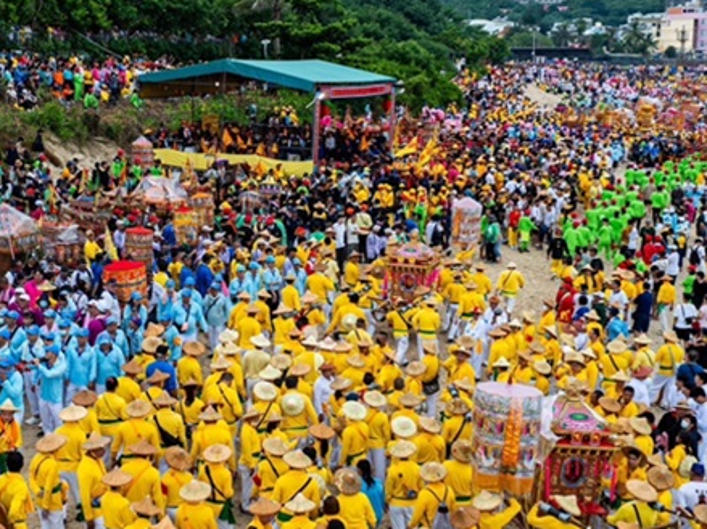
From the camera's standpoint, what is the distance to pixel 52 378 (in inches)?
398

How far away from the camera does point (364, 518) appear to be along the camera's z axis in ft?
24.0

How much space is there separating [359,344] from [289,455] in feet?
11.8

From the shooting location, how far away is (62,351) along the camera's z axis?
10346 mm

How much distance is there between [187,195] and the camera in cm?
1803

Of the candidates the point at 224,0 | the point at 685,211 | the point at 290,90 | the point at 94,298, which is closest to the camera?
the point at 94,298

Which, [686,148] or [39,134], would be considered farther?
[686,148]

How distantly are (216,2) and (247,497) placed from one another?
123 ft

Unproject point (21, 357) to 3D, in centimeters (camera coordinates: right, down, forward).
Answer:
(-365, 103, 1042)

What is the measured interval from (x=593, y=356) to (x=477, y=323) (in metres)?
2.37

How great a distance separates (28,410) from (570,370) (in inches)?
249

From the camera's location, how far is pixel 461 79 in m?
56.9

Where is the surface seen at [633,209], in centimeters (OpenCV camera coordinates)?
(621, -122, 2208)

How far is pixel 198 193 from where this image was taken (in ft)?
60.5

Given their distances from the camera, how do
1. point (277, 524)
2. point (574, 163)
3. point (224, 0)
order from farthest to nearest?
1. point (224, 0)
2. point (574, 163)
3. point (277, 524)

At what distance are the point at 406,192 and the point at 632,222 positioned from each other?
16.4 feet

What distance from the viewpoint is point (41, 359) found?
1008cm

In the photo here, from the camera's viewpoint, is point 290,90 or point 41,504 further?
point 290,90

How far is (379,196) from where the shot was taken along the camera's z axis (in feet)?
70.2

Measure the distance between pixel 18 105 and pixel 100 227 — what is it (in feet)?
39.6

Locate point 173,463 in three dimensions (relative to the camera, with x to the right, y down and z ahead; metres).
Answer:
(-1.39, 1.54, 7.37)

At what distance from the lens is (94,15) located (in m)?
35.4

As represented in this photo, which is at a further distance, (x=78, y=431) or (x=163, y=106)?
(x=163, y=106)
